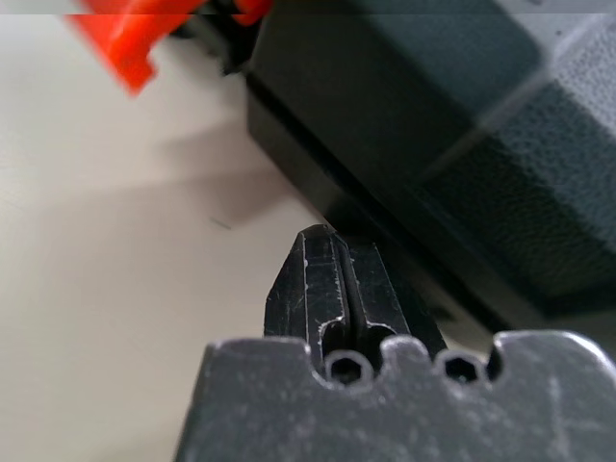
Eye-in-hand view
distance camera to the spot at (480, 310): 74 millimetres
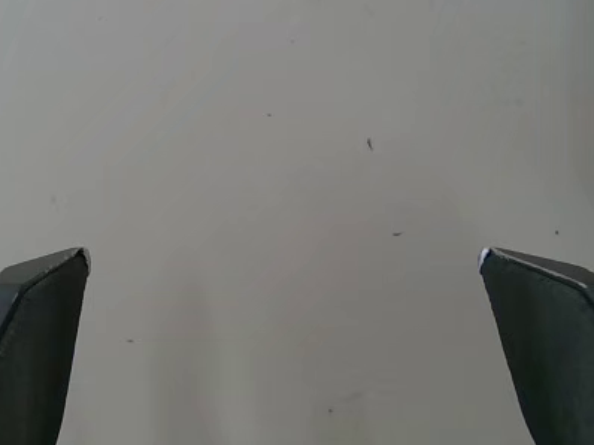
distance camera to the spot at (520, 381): 94 millimetres
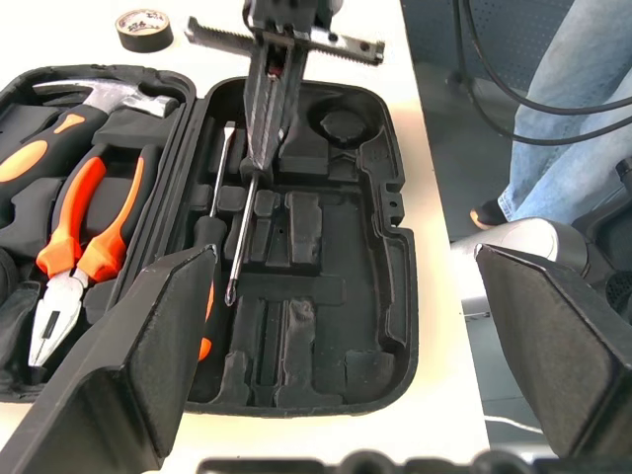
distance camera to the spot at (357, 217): 263 millimetres
